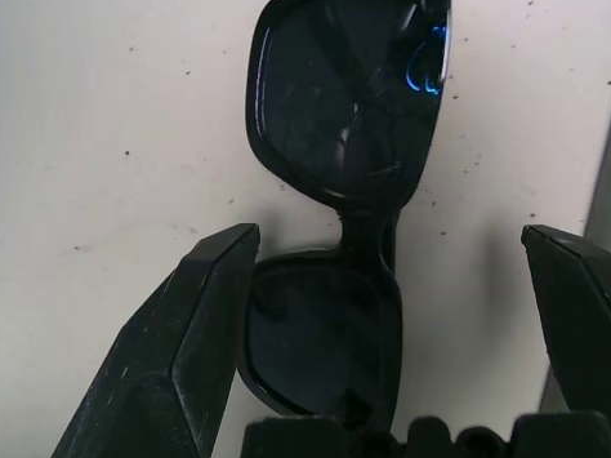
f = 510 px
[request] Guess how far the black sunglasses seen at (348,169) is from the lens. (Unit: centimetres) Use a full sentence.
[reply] From the lens, the black sunglasses seen at (348,169) are about 13.0 centimetres away.
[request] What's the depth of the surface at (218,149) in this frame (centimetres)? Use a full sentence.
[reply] The surface at (218,149) has a depth from the camera of 14.4 centimetres.
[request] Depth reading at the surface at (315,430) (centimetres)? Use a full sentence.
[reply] The camera sees the surface at (315,430) at a depth of 6.4 centimetres.
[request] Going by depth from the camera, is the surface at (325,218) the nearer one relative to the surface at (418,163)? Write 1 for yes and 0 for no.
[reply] 0
